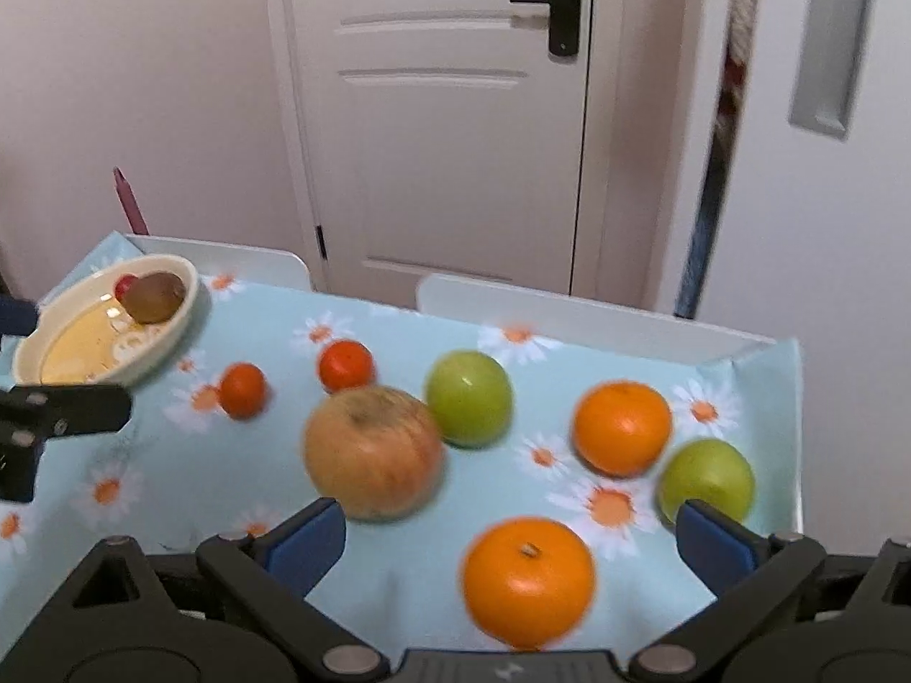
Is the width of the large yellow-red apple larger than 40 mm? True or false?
True.
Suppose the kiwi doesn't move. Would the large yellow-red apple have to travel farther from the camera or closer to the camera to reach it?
Farther.
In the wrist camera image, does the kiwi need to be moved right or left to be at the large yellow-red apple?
Right.
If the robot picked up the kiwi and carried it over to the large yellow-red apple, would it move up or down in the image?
Down.
